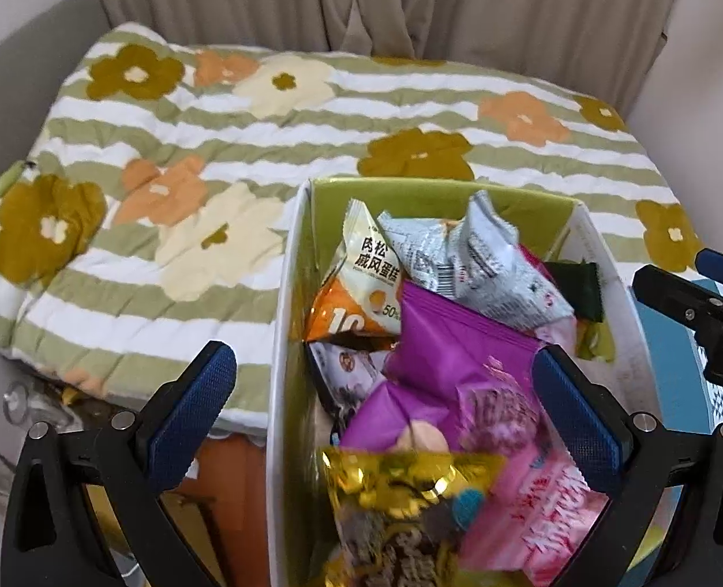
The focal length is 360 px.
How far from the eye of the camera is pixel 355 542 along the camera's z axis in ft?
0.427

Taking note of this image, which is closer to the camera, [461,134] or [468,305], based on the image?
[468,305]

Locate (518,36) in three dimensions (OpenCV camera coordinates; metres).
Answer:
(0.534, -0.873, 0.891)

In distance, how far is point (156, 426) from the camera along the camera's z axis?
2.84 inches

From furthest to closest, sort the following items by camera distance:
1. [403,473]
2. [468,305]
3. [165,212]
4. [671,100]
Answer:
[671,100], [165,212], [468,305], [403,473]

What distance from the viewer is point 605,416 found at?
0.071 m

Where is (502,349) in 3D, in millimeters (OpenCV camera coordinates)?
(66, 28, 159)

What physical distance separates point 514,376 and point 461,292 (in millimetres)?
61

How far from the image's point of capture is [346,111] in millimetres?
808

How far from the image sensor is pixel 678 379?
29.8 centimetres

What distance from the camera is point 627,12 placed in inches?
26.68

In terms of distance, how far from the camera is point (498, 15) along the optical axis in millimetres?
838

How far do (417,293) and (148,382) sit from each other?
0.484 metres

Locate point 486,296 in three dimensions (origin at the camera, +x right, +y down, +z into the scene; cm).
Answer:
(7.1, 0.2, 19.5)

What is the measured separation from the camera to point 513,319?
0.205 meters

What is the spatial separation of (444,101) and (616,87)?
32.05 inches

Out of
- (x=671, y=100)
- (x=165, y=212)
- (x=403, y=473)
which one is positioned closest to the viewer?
(x=403, y=473)

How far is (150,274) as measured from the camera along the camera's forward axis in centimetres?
54.6

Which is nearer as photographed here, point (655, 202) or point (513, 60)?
point (655, 202)

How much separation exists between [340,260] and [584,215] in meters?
0.216

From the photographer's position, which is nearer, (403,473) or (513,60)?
(403,473)

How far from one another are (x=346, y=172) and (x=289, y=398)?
0.597m

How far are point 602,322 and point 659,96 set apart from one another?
1.277 meters
